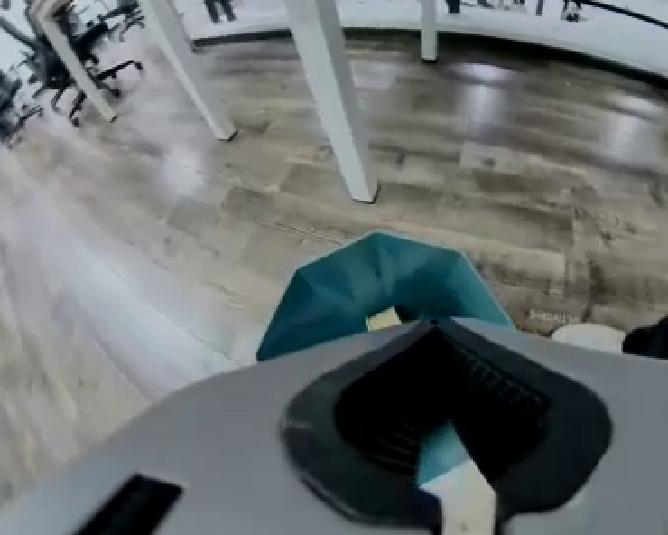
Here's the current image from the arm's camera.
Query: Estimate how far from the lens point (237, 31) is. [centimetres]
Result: 124.8 cm.
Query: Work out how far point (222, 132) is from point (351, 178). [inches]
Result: 21.9 in.
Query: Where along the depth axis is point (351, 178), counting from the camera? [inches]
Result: 21.7 in.
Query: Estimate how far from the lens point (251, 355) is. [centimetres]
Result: 58.1 cm.
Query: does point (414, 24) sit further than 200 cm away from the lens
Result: No.
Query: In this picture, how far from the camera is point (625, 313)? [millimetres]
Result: 359 mm.
